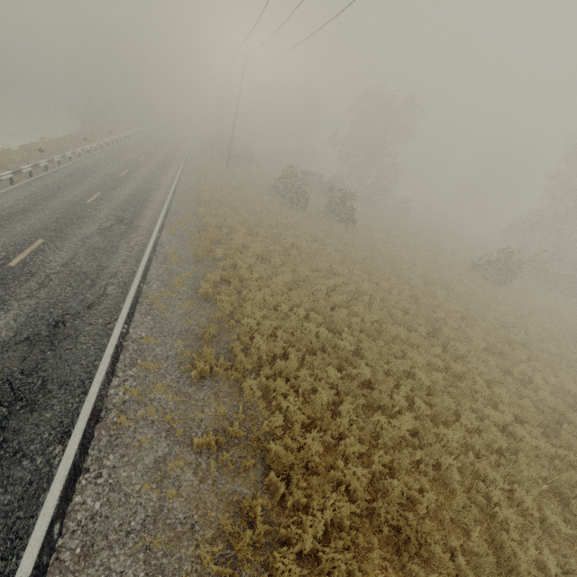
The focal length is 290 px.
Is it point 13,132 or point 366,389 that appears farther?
point 13,132

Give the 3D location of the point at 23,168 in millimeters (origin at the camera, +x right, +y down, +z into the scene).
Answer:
(-14403, -6551, 15703)

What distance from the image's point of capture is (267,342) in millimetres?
9406

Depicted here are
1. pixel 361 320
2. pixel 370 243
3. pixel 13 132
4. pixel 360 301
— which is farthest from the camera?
pixel 13 132

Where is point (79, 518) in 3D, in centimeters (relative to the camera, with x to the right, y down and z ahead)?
(-335, 370, 464)

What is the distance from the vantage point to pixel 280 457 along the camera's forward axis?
6.03 meters

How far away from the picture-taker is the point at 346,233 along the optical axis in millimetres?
23781

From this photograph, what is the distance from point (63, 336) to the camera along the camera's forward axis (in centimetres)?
743

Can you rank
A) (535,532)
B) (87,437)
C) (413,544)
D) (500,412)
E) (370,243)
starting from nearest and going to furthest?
(413,544) → (87,437) → (535,532) → (500,412) → (370,243)

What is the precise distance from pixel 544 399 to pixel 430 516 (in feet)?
25.2

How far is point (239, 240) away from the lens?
15781 millimetres

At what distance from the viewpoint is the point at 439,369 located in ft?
35.2

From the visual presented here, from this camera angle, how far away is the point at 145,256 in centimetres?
1219

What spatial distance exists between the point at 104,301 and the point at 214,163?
3322cm

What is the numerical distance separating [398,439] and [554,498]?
4.27m

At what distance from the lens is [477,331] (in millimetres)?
13906

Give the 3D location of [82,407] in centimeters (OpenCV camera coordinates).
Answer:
(-431, 250, 604)

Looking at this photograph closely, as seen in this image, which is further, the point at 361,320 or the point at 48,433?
the point at 361,320

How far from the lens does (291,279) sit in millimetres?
14016

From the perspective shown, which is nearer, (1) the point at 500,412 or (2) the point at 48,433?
(2) the point at 48,433
